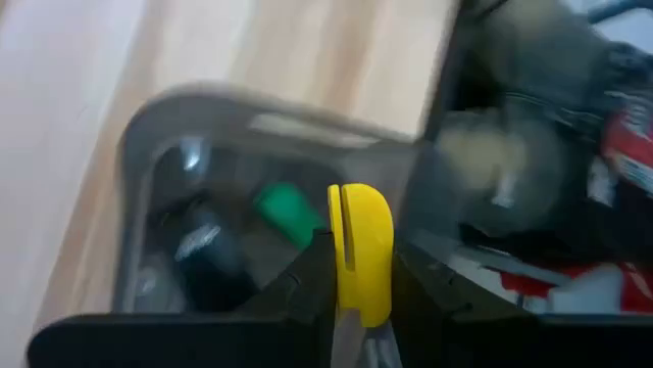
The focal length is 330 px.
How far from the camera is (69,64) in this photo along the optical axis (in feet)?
0.610

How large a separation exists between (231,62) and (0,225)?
0.163m

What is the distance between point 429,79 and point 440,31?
0.053 meters

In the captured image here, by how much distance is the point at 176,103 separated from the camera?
212 millimetres

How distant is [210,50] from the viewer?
225 mm

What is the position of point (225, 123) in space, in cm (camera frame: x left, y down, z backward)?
(7.2, -4.4, -22.9)

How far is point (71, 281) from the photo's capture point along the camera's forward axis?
0.639 feet

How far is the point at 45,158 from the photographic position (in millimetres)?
184

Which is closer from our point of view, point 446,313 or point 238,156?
point 446,313

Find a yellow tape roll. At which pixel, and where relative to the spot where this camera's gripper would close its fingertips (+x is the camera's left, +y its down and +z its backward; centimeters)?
(359, 250), offset (0.2, -0.2, 1.9)

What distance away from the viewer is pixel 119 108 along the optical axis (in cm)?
20.0

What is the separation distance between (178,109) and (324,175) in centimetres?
11.0

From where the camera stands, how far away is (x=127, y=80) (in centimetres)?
20.1

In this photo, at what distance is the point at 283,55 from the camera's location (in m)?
0.253

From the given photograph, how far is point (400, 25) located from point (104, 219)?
29.1 cm

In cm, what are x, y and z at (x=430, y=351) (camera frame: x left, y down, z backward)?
(-2.0, 3.3, -6.6)

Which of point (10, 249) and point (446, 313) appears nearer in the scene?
point (446, 313)

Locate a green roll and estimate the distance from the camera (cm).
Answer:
(288, 209), 22.0 cm
